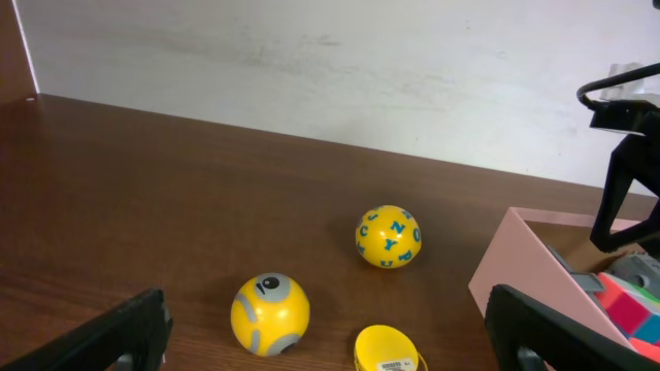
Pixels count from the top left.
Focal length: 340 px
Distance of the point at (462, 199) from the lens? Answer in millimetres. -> 512
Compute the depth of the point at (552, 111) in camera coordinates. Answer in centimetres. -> 57.3
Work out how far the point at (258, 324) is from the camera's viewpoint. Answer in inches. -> 8.9
